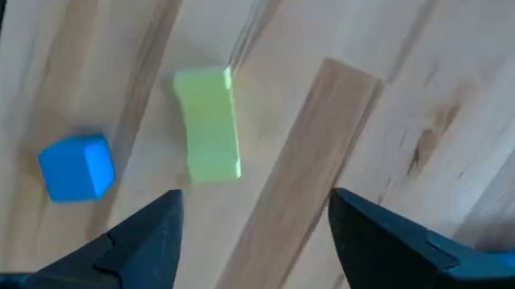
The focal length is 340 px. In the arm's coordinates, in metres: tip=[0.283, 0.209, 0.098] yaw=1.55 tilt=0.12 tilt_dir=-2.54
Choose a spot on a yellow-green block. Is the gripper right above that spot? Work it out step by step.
Yellow-green block: pixel (207, 126)
Going straight down, the gripper lands at: (256, 128)
Error right in the image ≈ -0.027 m
Error up in the image ≈ 0.006 m
Image right, in the arm's axes = (cos(yaw), sin(yaw)) = (cos(1.55), sin(1.55)) = (0.021, 1.000)
Image up, in the arm's axes = (-sin(yaw), cos(yaw)) = (-1.000, 0.021)
Move = error right * image right + error up * image up = -0.027 * (0.021, 1.000) + 0.006 * (-1.000, 0.021) = (-0.007, -0.027) m
New position = tip + move = (0.283, 0.209) + (-0.007, -0.027) = (0.276, 0.182) m
Length of the move = sqrt((-0.007)^2 + (-0.027)^2) = 0.028 m
Lined up (within 0.02 m)? 0.028 >= 0.02, so no
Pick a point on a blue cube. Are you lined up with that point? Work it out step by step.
Blue cube: pixel (77, 168)
Going straight down, the gripper lands at: (256, 128)
Error right in the image ≈ -0.100 m
Error up in the image ≈ -0.017 m
Image right, in the arm's axes = (cos(yaw), sin(yaw)) = (cos(1.55), sin(1.55)) = (0.021, 1.000)
Image up, in the arm's axes = (-sin(yaw), cos(yaw)) = (-1.000, 0.021)
Move = error right * image right + error up * image up = -0.100 * (0.021, 1.000) + (-0.017) * (-1.000, 0.021) = (0.015, -0.100) m
New position = tip + move = (0.283, 0.209) + (0.015, -0.100) = (0.298, 0.109) m
Length of the move = sqrt(0.015^2 + (-0.100)^2) = 0.101 m
Lined up (within 0.02 m)? 0.101 >= 0.02, so no
